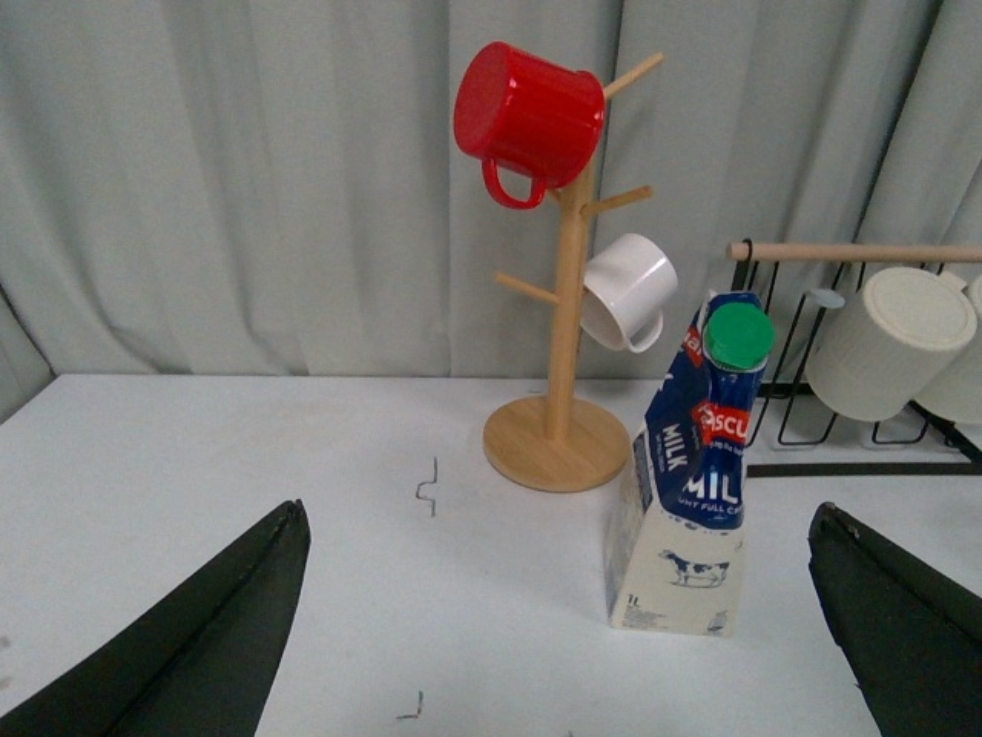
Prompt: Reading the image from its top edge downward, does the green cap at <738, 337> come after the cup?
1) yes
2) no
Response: 1

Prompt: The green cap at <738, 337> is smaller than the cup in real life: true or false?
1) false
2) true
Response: 2

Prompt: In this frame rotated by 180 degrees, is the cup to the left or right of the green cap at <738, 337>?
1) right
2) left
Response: 1

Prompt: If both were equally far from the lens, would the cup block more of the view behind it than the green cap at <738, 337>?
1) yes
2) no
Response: 1

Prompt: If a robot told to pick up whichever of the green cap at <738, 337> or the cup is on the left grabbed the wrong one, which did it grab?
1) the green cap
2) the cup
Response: 1

